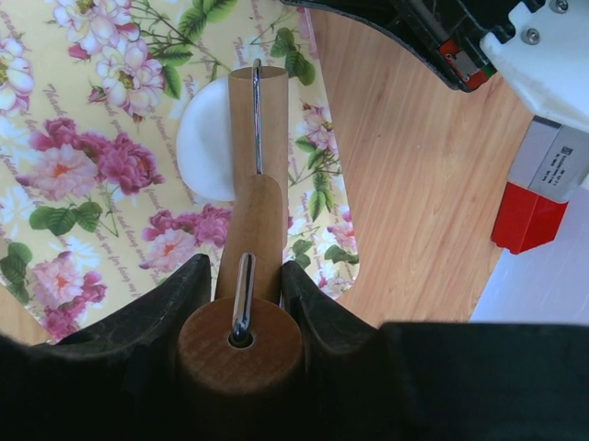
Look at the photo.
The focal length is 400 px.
The spot at pixel (110, 163) is more remote from the camera than the spot at pixel (279, 228) by 5.4 cm.
The spot at pixel (556, 105) is more remote from the camera than the spot at pixel (248, 359) by 5.9 cm.
The spot at pixel (385, 209) is more remote from the camera than the spot at pixel (457, 61) by 20.5 cm.
The spot at pixel (540, 97) has a depth from the camera of 14.3 cm.
